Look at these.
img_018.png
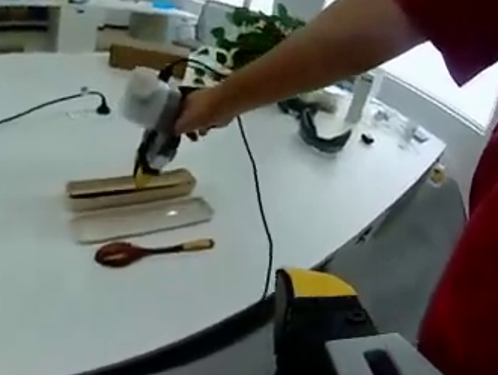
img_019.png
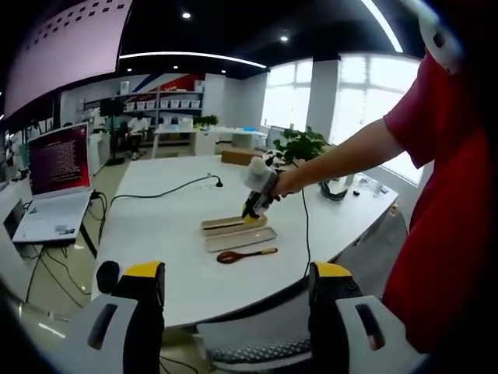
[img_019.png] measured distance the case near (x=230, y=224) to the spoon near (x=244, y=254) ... 13.6 cm
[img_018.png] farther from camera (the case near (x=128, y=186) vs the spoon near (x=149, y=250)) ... The case
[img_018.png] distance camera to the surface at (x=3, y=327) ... 26.0 cm
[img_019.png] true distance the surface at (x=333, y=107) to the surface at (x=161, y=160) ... 284.7 cm
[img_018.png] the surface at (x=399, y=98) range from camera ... 226.3 cm
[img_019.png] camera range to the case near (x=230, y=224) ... 55.5 cm
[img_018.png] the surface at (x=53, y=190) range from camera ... 46.2 cm
